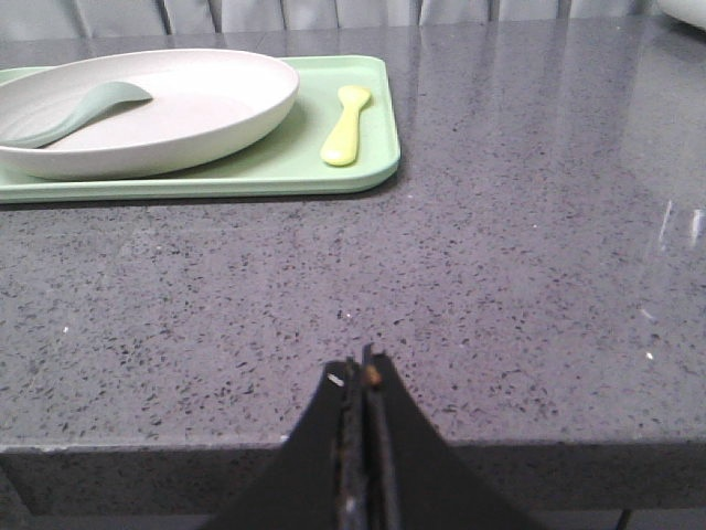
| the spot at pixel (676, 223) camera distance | 27.2 cm. |
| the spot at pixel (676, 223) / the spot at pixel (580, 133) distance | 12.2 cm. |
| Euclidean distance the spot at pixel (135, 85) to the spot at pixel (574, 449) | 42.1 cm. |
